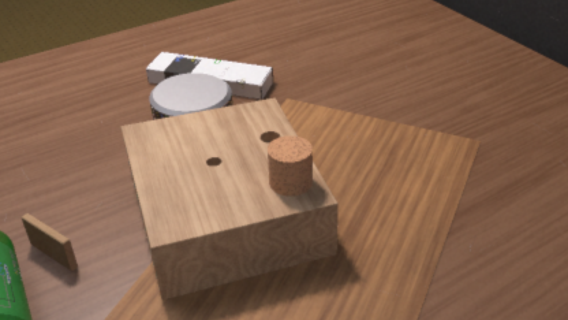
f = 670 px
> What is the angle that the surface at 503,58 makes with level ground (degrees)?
0
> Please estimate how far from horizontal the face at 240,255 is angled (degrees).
90
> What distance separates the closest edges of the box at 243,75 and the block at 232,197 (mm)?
91
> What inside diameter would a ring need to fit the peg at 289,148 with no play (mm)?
35
